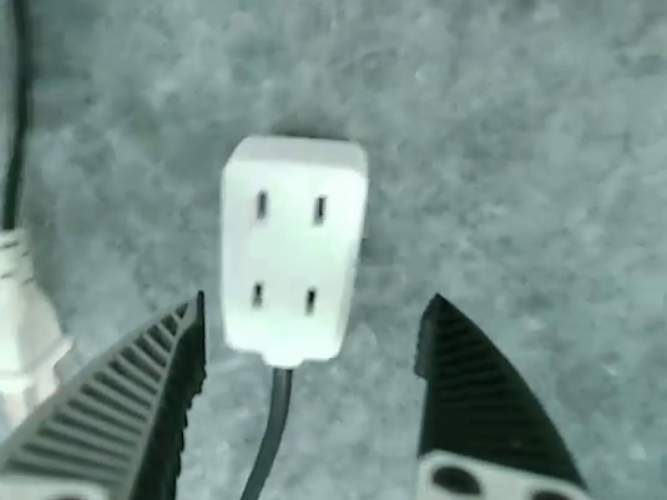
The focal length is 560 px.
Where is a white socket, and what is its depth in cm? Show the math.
Pixel: (294, 242)
Endpoints: (281, 367), (298, 138)
Size in the image = √((298 - 281)² + (367 - 138)²) = 230 px
Real size ≈ 5.5 cm
Distance = focal length × real size / size in the image = 560 × 5.5 / 230 = 13.4 cm
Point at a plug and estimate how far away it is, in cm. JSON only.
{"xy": [19, 318], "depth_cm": 15.0}
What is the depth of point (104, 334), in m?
0.17
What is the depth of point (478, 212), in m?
0.14
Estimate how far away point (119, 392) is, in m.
0.10
